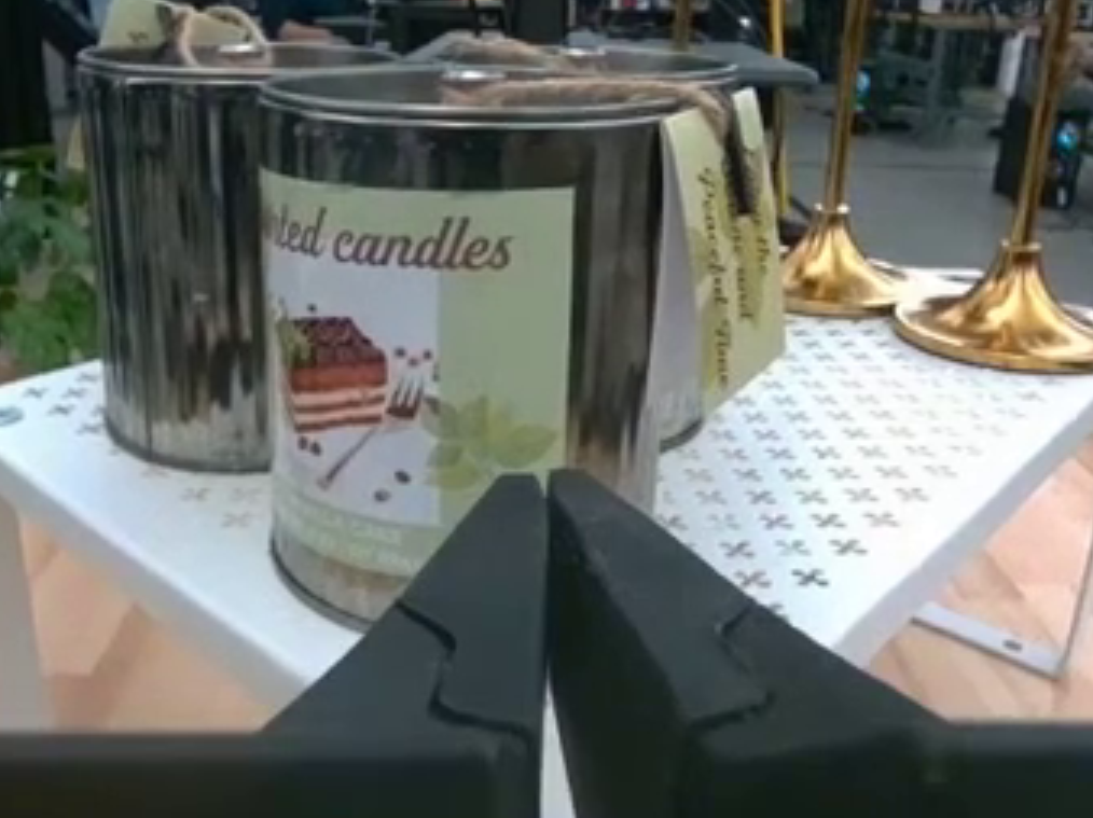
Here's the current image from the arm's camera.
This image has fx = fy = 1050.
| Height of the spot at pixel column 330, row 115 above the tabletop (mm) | 229 |
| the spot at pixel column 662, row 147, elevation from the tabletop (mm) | 224 |
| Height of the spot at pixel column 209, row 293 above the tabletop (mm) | 183 |
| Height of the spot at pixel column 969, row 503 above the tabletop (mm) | 139 |
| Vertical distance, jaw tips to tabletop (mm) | 197 |
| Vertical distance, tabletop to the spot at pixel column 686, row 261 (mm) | 206 |
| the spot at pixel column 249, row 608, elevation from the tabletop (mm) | 141 |
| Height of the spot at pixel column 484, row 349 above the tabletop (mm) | 195 |
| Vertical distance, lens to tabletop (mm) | 252 |
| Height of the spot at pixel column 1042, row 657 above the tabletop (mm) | 0 |
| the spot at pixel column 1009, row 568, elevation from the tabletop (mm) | 0 |
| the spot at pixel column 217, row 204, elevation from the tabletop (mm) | 202 |
